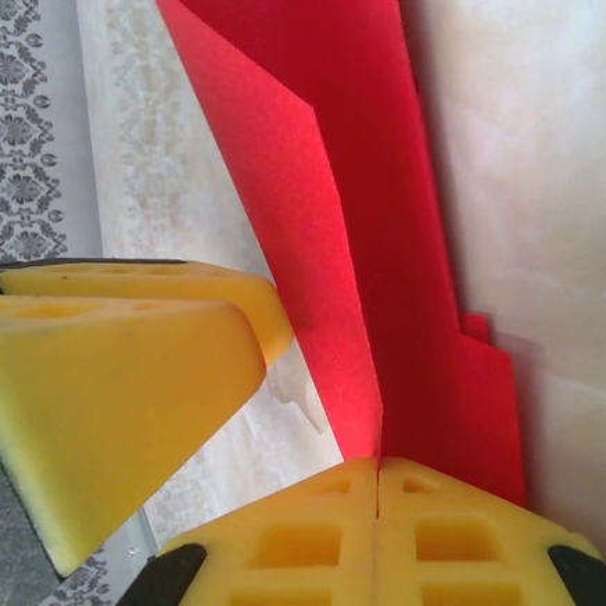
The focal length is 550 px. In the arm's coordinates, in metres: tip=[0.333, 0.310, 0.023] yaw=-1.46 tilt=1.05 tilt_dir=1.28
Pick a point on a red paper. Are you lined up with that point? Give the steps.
Red paper: at (286, 27)
Where the gripper would land if lowered vertically: (381, 485)
Error right in the image ≈ -0.018 m
Error up in the image ≈ 0.080 m
Image right, in the arm's axes = (cos(yaw), sin(yaw)) = (cos(-1.46), sin(-1.46)) = (0.111, -0.994)
Image up, in the arm's axes = (-sin(yaw), cos(yaw)) = (0.994, 0.111)
Move = error right × image right + error up × image up = -0.018 × (0.111, -0.994) + 0.080 × (0.994, 0.111) = (0.078, 0.027) m
Target = tip + move = (0.333, 0.310) + (0.078, 0.027) = (0.411, 0.337) m
Distance to move = √(0.078² + 0.027²) = 0.083 m
Lined up (within 0.02 m)? 0.083 ≥ 0.02, so no
